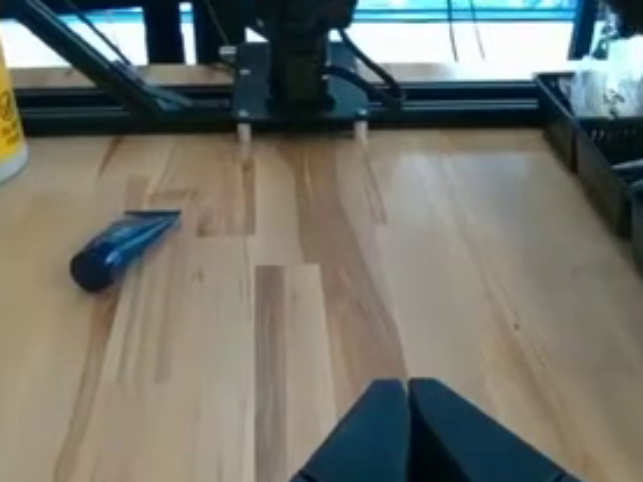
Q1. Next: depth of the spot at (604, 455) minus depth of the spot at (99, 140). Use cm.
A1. Just about -31.0 centimeters.

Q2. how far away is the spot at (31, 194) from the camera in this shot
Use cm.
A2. Maybe 60.7 centimeters.

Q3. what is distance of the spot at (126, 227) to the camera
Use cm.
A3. Roughly 52.2 centimeters.

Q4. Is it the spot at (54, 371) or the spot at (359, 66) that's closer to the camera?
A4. The spot at (54, 371) sits closer.

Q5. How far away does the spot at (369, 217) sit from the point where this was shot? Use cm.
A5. That's 58.5 centimeters.

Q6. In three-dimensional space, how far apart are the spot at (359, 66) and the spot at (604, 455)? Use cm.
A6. I get 49.1 centimeters.

